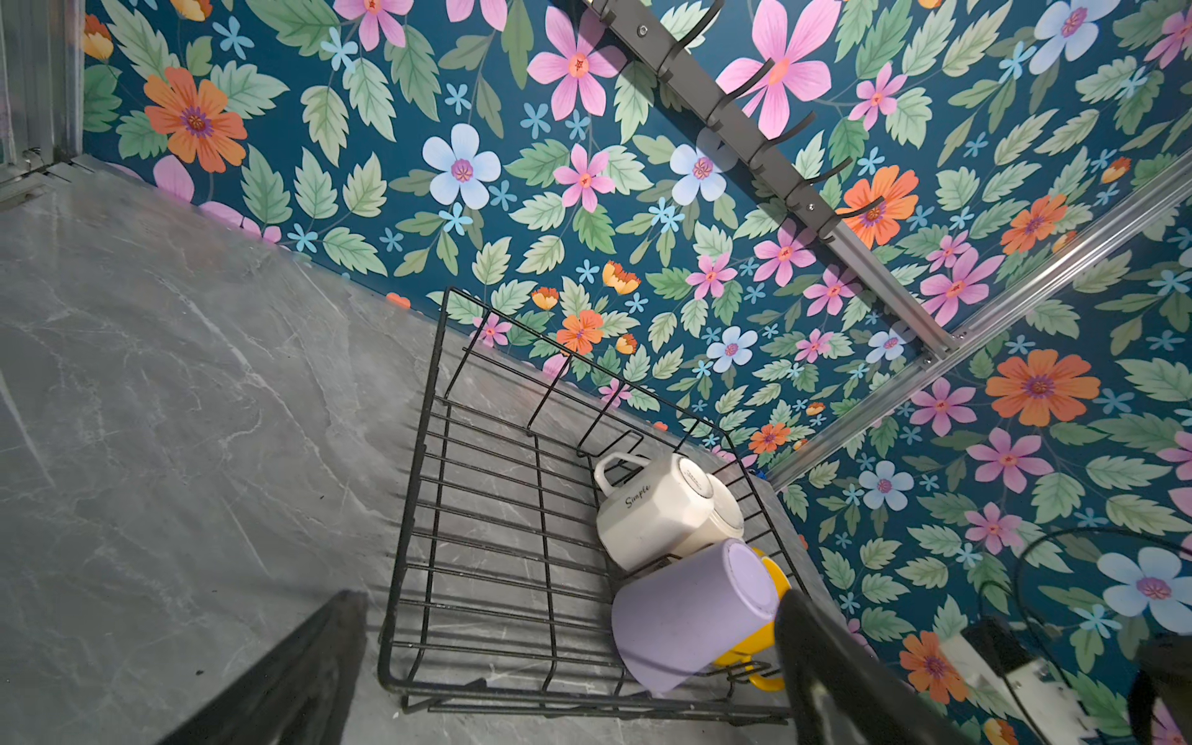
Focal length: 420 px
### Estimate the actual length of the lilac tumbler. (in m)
0.143

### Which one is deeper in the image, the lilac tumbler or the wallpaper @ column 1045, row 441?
wallpaper

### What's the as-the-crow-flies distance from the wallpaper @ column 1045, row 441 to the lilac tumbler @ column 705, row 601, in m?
0.686

